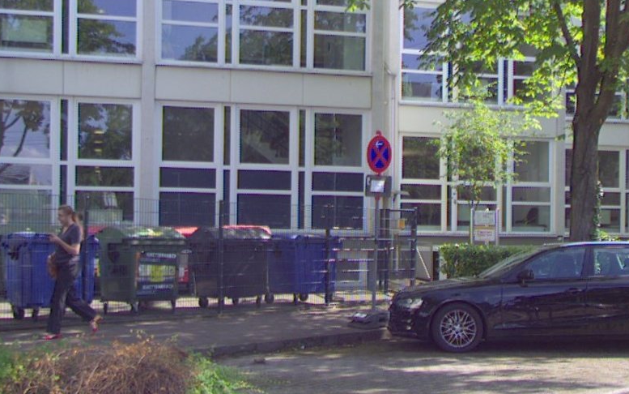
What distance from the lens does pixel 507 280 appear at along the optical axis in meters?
10.6

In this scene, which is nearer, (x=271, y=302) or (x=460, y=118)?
(x=271, y=302)

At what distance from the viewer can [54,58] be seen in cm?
1744

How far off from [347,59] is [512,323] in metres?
10.4

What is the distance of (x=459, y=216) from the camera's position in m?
24.2

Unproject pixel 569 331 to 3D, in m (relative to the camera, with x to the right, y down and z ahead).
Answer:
(3.27, 1.67, 10.52)

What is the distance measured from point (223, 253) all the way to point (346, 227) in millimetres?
5960

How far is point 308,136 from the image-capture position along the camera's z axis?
19.1 metres

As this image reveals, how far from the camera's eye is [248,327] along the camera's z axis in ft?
39.7

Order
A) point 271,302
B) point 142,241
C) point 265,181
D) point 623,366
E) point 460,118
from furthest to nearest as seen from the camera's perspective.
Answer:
1. point 460,118
2. point 265,181
3. point 271,302
4. point 142,241
5. point 623,366

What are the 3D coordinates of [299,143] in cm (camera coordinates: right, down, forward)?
(-36, -119, 1896)

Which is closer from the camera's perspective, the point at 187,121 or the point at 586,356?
the point at 586,356

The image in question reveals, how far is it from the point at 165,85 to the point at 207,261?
5.55 meters

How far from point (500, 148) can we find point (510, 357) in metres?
15.4

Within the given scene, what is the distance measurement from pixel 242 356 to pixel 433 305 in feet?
8.47

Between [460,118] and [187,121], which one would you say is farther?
[460,118]

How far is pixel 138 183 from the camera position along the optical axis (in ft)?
58.8

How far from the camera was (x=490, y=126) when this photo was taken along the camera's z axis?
20.2 m

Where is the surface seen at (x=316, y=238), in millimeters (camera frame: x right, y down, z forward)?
(20, 762, 15229)

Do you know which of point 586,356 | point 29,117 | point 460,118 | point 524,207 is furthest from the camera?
point 524,207

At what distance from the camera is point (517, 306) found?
1058cm

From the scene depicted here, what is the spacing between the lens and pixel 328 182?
62.8 feet

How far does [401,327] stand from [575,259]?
279cm
